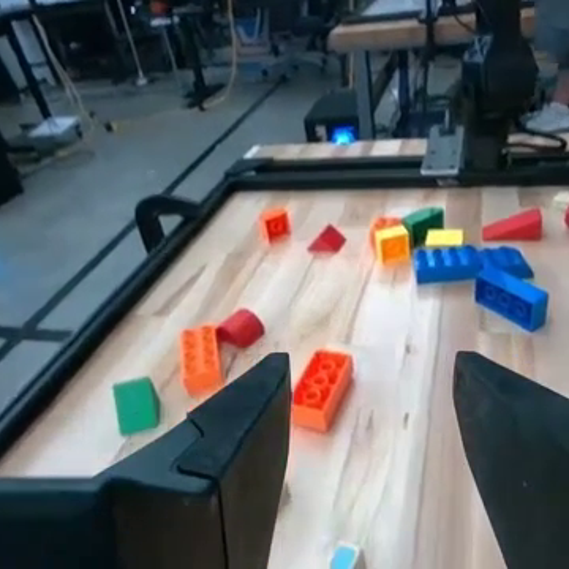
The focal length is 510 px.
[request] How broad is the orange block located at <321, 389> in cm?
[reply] 3.6cm
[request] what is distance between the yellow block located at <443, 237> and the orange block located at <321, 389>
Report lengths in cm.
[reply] 24.3cm
